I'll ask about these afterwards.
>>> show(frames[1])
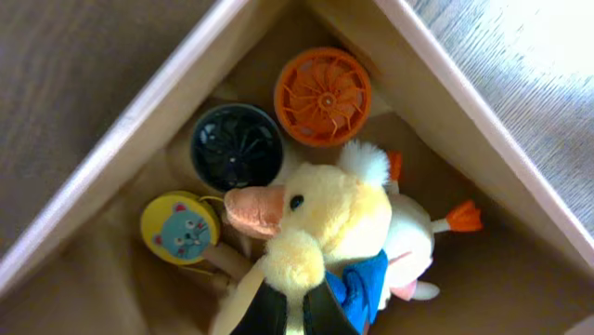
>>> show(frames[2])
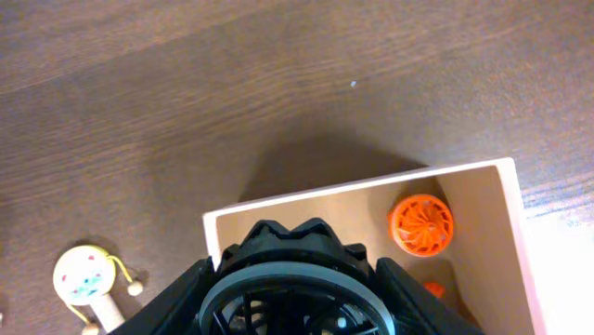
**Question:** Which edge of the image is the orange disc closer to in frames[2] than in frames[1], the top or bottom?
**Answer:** bottom

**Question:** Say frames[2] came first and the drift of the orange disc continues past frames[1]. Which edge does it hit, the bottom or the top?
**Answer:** the top

